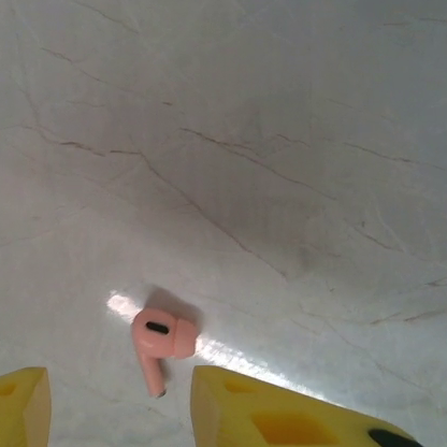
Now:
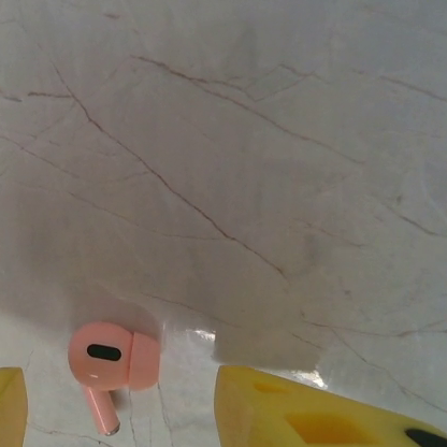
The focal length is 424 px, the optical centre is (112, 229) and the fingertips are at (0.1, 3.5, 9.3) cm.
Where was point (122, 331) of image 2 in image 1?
[169, 316]
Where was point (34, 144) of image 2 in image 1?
[112, 184]
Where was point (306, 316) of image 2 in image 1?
[303, 308]
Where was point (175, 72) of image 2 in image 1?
[208, 138]
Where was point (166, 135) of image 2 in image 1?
[202, 180]
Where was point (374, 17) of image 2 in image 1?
[336, 106]
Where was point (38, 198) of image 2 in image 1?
[112, 221]
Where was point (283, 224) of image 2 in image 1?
[283, 241]
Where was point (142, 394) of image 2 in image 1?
[184, 363]
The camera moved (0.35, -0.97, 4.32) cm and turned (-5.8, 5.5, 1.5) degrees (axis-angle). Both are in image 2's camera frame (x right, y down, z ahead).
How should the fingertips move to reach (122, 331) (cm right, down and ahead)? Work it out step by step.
Match in image 1: (169, 316)
Lens distortion: small
With the camera's turn undone = (169, 316) rotated by (5.8, -5.5, -1.5) degrees = (129, 271)
Shift in y = 271 - 331 = -60 px
Pixels from centre = 271 - 229 = 42 px
Depth = (focal length * move down - pixels from centre * move ahead) / shift = (424 * (-0.97) - 42 * 4.32) / (-60) = (-411.28 - 181.44) / (-60) = -592.72 / (-60) = 9.9 cm
Right of the camera = (x - centre x) * depth / focal length = (122 - 112) * 9.9 / 424 = 0.2 cm
Down from the camera = (y - centre y) * depth / focal length = (331 - 229) * 9.9 / 424 = 2.4 cm
Offset = (right, down, depth) - fingertips = (0.2, 2.4, 9.9) - (0.1, 3.5, 9.3) = (0.1, -1.1, 0.6) cm
Between the fingers? maybe
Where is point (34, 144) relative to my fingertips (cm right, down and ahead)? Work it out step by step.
Match in image 1: (112, 184)
Lens distortion: small
With the camera's turn undone = (112, 184) rotated by (5.8, -5.5, -1.5) degrees = (69, 140)
Shift in x = 69 - 34 = 35 px
Pixels from centre = 69 - 112 = -43 px
Depth = (focal length * move right - pixels from centre * move ahead) / shift = (424 * 0.35 - (-43) * 4.32) / 35 = (148.4 - (-185.76)) / 35 = 334.16 / 35 = 9.5 cm
Right of the camera = (x - centre x) * depth / focal length = (34 - 112) * 9.5 / 424 = -1.7 cm
Down from the camera = (y - centre y) * depth / focal length = (144 - 229) * 9.5 / 424 = -1.9 cm
Offset = (right, down, depth) - fingertips = (-1.7, -1.9, 9.5) - (0.1, 3.5, 9.3) = (-1.8, -5.4, 0.2) cm
Between the fingers? no
